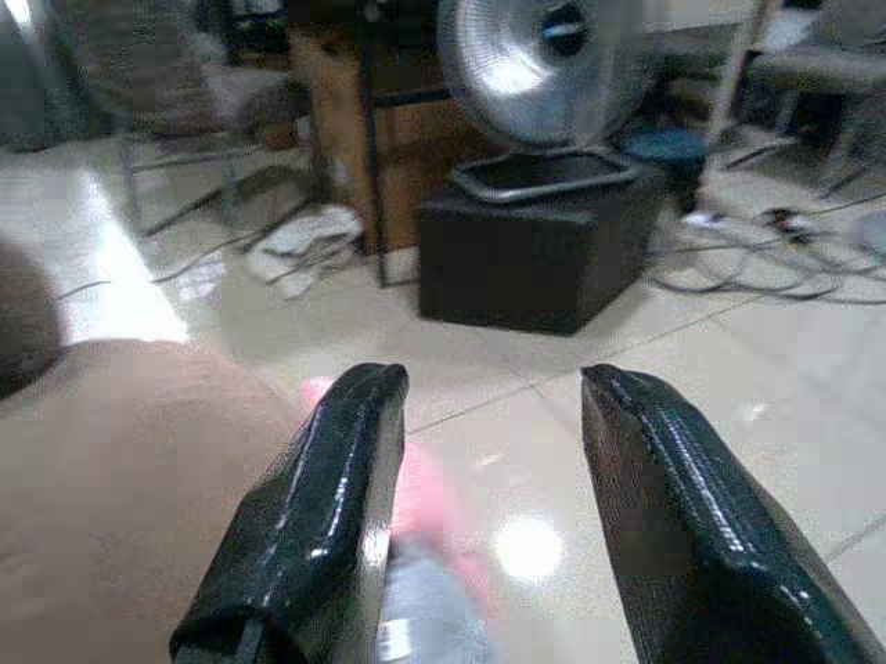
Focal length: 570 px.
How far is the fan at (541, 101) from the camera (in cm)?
111.5
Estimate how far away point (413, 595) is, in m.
0.457
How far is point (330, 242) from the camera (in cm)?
141.1
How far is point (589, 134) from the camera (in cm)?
111.2
